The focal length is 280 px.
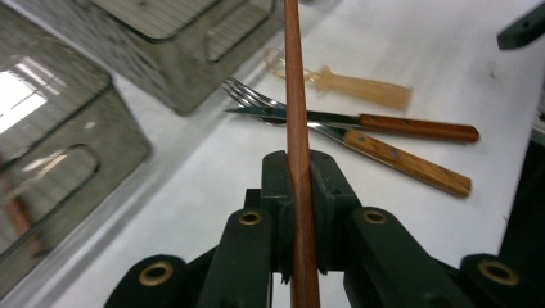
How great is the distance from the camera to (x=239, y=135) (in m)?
0.223

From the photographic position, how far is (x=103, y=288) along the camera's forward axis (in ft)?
0.548

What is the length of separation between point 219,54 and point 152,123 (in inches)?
3.00

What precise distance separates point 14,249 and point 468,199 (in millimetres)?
292

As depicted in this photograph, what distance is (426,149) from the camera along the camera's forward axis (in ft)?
0.745

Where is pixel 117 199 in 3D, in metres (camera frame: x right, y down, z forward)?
(-0.107, 0.031, 0.192)

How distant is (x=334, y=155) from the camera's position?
21.9 cm

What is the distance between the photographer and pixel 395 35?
0.950 ft

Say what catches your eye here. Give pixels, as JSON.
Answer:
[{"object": "reddish-brown chopstick", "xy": [296, 82]}]

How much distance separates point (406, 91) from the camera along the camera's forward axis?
0.233 metres

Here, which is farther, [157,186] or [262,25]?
[262,25]

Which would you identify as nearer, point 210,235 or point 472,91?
point 210,235

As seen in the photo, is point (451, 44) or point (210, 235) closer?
point (210, 235)

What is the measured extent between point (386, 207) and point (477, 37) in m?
0.233

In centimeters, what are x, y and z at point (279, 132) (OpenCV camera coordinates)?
(0.6, -1.7, 22.6)

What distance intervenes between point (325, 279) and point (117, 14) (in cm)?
30.0

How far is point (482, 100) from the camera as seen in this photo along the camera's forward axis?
25.6 cm

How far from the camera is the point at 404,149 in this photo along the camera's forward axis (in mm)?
225
